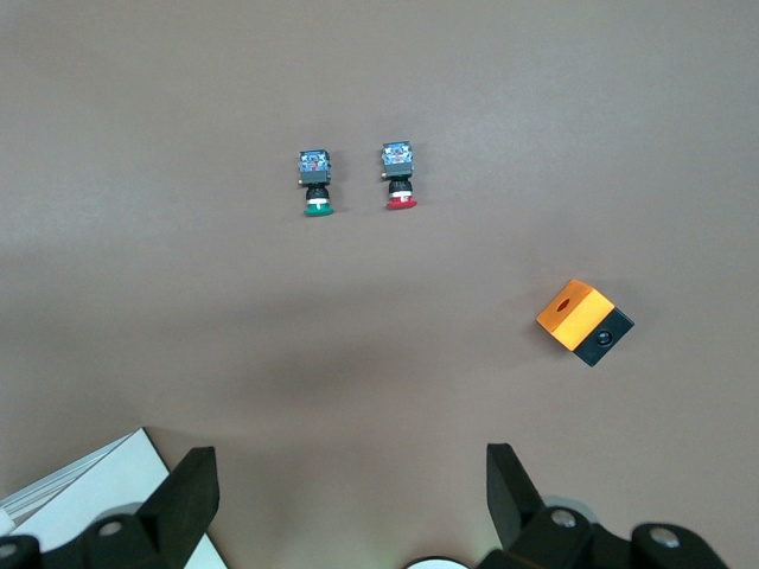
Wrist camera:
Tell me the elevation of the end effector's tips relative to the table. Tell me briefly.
The tips are 45.9 cm up.

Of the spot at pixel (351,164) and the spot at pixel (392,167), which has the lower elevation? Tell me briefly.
It's the spot at pixel (351,164).

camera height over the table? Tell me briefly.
It's 60.8 cm up.

